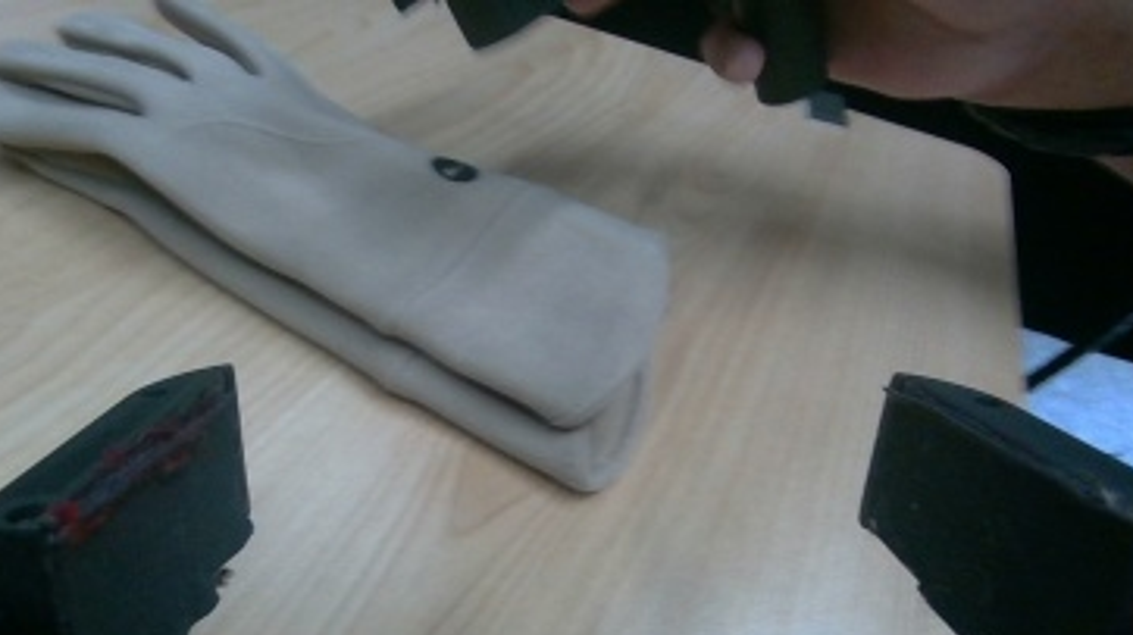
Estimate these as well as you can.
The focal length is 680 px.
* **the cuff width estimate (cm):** 6
